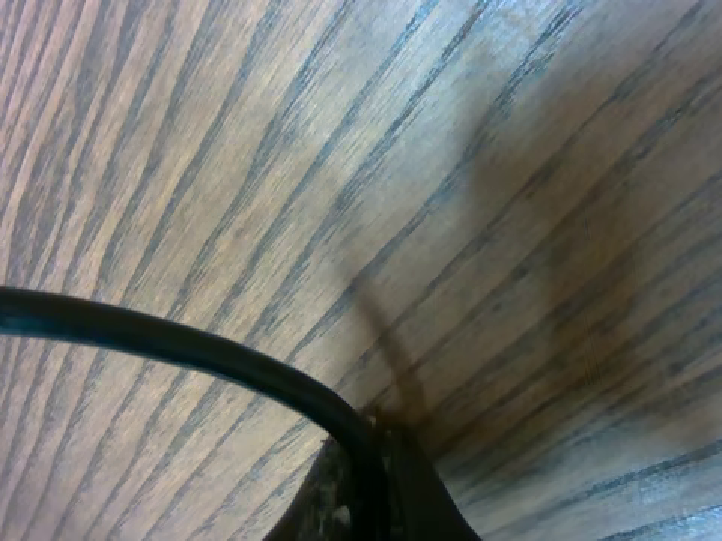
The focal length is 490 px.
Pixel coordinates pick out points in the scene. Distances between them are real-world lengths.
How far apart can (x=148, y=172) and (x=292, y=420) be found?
0.200 ft

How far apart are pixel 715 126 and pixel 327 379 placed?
7.8cm

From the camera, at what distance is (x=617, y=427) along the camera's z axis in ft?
0.257

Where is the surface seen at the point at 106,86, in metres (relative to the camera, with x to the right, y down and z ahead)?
(-0.052, -0.038, 0.102)

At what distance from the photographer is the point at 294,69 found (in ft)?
0.276

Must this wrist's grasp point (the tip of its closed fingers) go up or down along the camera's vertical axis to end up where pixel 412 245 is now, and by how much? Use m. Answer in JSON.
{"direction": "up", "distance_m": 0.039}

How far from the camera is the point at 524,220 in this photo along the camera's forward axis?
0.075m

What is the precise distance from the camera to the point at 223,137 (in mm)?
94

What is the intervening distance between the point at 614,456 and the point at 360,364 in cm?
4.8

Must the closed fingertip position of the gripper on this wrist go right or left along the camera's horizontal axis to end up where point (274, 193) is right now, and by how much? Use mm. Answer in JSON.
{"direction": "left", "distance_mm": 21}

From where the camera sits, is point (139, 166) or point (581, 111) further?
point (139, 166)

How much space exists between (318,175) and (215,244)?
29mm

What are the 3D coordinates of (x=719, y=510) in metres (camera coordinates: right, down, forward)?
(0.058, 0.039, 0.075)

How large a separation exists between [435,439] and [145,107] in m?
0.087

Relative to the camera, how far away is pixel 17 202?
124mm

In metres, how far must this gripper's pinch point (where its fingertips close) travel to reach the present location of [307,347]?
0.025

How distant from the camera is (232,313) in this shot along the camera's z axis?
0.346 feet

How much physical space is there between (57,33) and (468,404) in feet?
0.367

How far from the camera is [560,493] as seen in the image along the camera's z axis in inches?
3.38

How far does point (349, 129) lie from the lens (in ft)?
0.273

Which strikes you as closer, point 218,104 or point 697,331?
point 697,331

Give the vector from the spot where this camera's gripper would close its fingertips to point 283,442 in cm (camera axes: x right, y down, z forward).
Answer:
(-2.2, 0.4, 1.6)

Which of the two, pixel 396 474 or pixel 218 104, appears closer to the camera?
pixel 396 474

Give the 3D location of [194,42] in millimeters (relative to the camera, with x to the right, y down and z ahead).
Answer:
(-30, -42, 91)

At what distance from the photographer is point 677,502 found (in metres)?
0.077
